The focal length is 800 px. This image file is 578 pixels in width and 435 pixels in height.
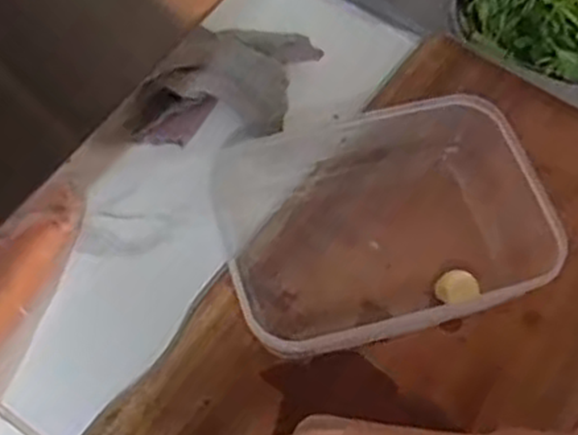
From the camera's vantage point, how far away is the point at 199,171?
58.3cm

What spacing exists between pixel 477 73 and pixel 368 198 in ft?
0.46

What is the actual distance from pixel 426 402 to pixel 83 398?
23.0 centimetres

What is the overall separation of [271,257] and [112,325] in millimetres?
123

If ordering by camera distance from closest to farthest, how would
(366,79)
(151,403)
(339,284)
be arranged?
(151,403) < (339,284) < (366,79)

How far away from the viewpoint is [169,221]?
56.0 cm

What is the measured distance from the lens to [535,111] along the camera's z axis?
1.935 ft

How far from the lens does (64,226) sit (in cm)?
52.5

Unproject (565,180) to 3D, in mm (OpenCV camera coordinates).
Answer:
(191, -26, 563)

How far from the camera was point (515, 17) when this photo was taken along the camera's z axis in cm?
77.4

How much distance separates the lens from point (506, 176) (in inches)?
21.16

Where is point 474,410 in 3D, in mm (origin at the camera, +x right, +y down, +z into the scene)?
(112, 116, 488)

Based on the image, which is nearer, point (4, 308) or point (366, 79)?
point (4, 308)

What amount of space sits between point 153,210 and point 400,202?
6.76 inches

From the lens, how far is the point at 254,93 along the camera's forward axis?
0.58 metres

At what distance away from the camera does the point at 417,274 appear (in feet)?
1.72

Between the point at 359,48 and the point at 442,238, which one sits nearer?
the point at 442,238

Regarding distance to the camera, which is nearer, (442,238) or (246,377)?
(246,377)

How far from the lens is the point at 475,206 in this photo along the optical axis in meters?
0.54

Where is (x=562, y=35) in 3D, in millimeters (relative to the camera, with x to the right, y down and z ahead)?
(256, -170, 761)

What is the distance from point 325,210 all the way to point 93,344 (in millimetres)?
184

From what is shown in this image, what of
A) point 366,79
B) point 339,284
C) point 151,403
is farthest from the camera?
point 366,79

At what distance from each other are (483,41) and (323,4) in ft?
0.56
